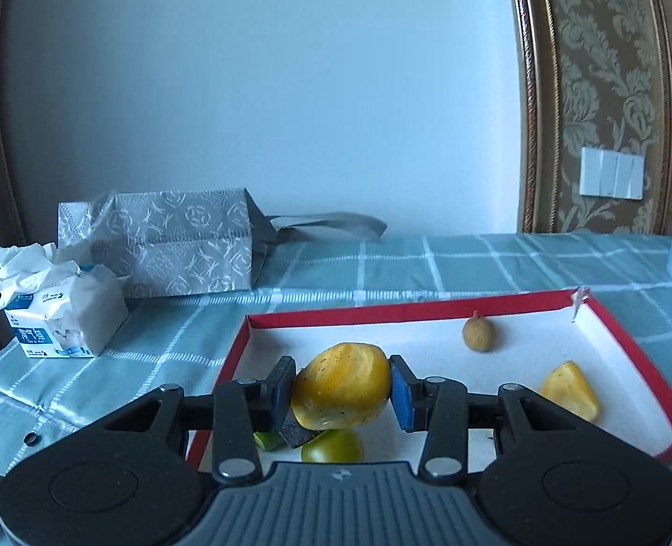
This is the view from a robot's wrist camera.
Find the distance between the spot at pixel (202, 300) and the camera.
Options: 700 mm | 391 mm
=> 391 mm
Roughly how far is the spot at pixel (541, 69) from the spot at pixel (585, 407) in the actual scene?
Options: 1096 mm | 536 mm | 128 mm | 262 mm
=> 536 mm
Estimate the depth separation of the spot at pixel (130, 147) relative to the spot at pixel (442, 447).
Options: 1226 mm | 2607 mm | 577 mm | 271 mm
=> 577 mm
camera to the spot at pixel (497, 353) distance pls
Options: 500 mm | 1766 mm | 266 mm | 939 mm
=> 266 mm
How far is it from the spot at pixel (130, 147) over to the spot at pixel (442, 447)?
Options: 1747 mm | 3777 mm | 8165 mm | 808 mm
=> 808 mm
Guess how far the spot at pixel (541, 69) is from the lens.
Options: 442 mm | 673 mm
=> 442 mm
